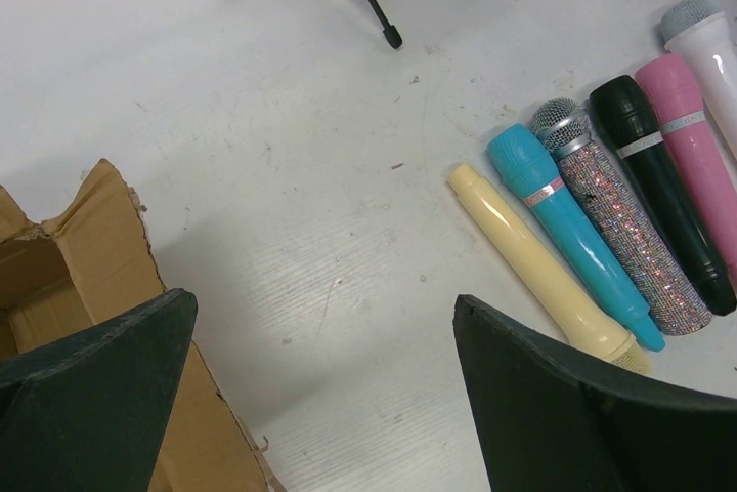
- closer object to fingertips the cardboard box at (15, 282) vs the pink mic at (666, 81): The cardboard box
